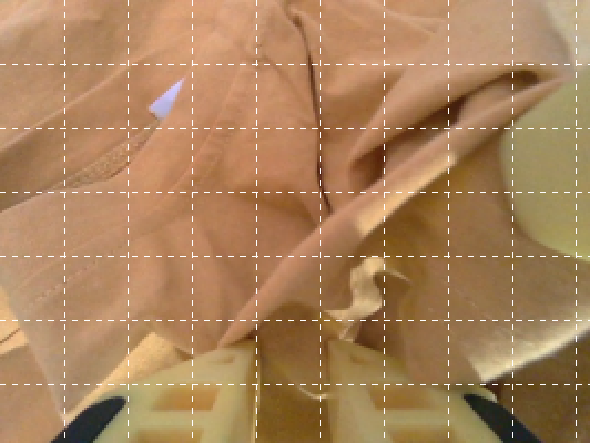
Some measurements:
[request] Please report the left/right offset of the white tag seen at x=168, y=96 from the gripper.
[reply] Left by 42mm.
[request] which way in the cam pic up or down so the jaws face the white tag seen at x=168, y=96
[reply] Up.
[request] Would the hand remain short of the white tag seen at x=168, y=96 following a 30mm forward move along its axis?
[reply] Yes.
